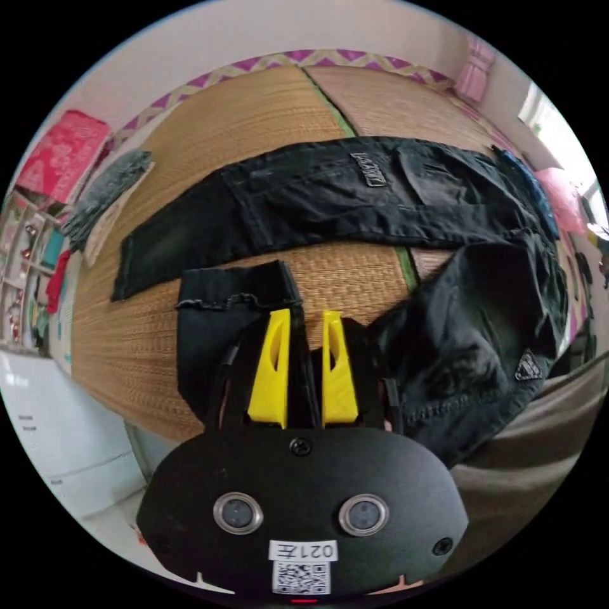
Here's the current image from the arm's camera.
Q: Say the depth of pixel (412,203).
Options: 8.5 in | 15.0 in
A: 8.5 in
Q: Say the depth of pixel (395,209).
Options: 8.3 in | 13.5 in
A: 8.3 in
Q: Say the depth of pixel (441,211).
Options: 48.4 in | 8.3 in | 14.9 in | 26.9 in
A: 8.3 in
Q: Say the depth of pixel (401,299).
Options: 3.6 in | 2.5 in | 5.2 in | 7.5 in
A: 7.5 in
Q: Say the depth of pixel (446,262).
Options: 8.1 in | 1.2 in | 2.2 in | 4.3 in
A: 8.1 in
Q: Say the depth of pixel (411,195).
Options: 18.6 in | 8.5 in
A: 8.5 in
